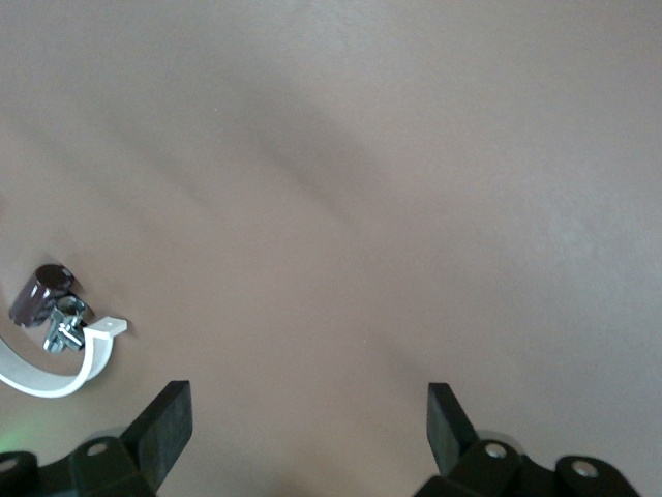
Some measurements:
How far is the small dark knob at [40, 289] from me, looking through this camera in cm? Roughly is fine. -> 34 cm
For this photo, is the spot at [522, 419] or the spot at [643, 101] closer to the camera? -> the spot at [643, 101]
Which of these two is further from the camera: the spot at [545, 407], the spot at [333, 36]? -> the spot at [545, 407]
